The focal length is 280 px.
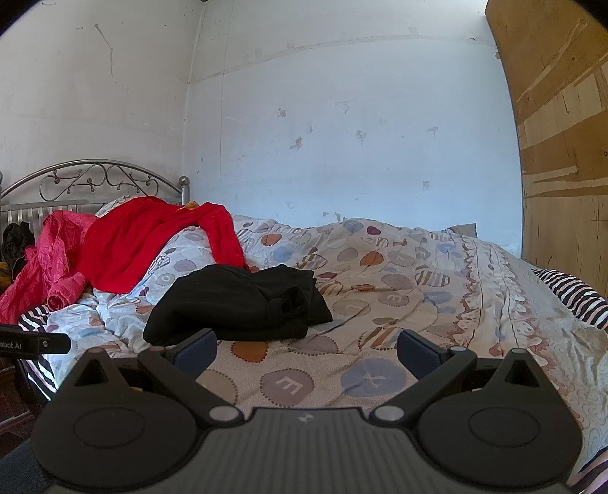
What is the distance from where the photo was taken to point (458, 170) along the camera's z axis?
1388 mm

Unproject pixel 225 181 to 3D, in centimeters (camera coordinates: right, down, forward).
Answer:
(-59.4, -60.5, 191.9)

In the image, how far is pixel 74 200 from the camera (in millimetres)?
1145

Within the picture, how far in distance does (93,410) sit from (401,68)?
1.940 meters

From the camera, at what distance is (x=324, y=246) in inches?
31.21

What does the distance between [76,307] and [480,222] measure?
6.007 ft

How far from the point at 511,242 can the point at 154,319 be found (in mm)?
1731

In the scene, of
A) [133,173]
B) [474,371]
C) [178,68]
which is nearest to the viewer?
[474,371]

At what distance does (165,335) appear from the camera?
0.351m

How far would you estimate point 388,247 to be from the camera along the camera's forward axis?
741 millimetres

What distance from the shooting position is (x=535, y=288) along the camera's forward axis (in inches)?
18.33

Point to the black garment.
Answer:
[239, 300]

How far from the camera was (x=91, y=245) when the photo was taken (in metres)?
0.750

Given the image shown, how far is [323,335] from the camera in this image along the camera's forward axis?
36.2cm

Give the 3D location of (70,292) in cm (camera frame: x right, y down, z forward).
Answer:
(-65.1, 7.6, 56.8)

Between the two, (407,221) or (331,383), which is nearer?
(331,383)

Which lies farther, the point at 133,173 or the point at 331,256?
the point at 133,173

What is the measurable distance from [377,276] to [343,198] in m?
1.149
